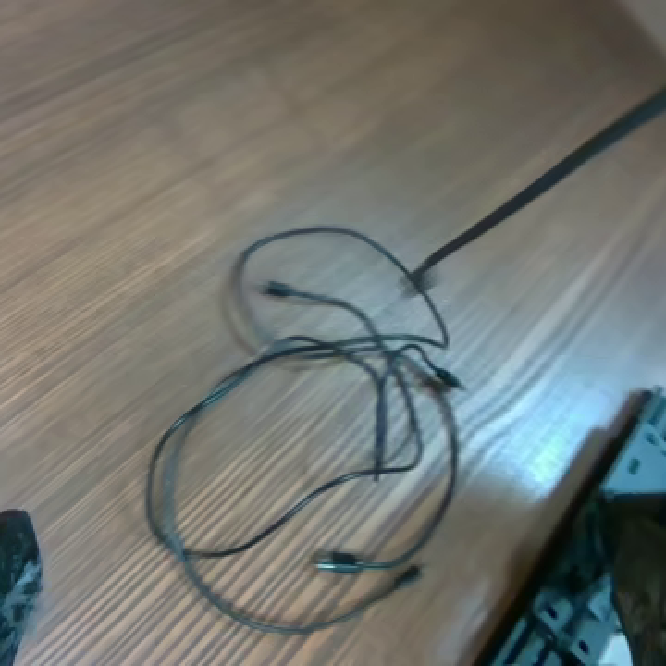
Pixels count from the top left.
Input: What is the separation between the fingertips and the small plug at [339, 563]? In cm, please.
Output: Roughly 33.7cm.
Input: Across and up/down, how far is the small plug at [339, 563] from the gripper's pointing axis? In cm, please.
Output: 0.4cm to the right and 24.8cm down.
